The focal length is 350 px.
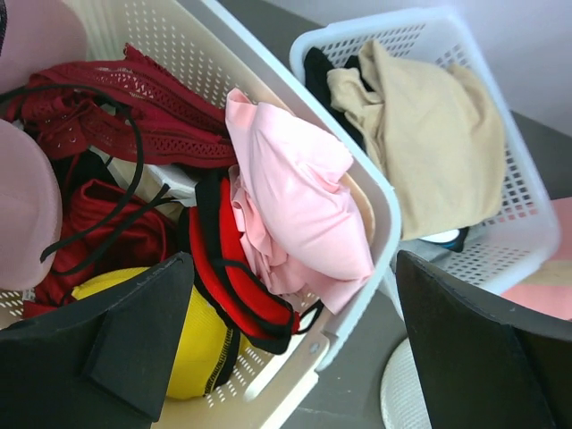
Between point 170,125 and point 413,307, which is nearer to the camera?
point 413,307

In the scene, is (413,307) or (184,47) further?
(184,47)

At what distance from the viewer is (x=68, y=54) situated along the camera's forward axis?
12.54 inches

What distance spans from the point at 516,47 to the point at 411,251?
32.8cm

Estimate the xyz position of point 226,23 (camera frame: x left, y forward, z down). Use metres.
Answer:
(0.048, 0.258, -0.143)

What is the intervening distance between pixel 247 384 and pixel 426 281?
214mm

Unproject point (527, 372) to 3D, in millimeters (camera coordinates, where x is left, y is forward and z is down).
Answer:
(-44, 64, 29)

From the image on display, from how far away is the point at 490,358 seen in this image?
0.251 ft

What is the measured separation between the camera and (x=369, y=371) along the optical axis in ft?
1.45

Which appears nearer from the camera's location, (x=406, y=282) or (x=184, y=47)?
(x=406, y=282)

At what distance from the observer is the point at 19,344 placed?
0.06 m

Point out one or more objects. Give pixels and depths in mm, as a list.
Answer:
- cream laundry basket [375, 191]: 269 mm
- light pink bra [295, 191]: 234 mm

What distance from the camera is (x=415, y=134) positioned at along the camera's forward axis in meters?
0.39

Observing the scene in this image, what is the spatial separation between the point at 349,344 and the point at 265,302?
0.21 m

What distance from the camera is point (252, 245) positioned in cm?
29.6

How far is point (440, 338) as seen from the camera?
0.338 feet

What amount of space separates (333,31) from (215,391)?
39.0 cm

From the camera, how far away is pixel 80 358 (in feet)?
0.24
